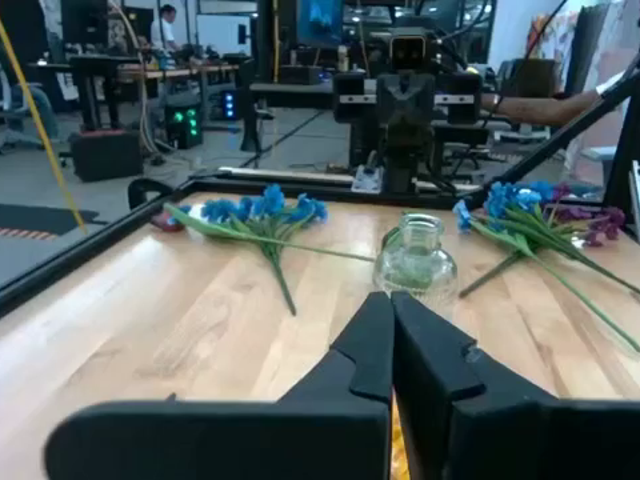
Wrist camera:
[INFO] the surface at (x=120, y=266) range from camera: 517 mm.
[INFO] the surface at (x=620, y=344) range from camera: 381 mm.
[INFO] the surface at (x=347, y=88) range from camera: 564 mm.
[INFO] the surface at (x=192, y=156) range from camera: 4727 mm.
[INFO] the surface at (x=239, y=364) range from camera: 357 mm.
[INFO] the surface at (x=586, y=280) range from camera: 498 mm.
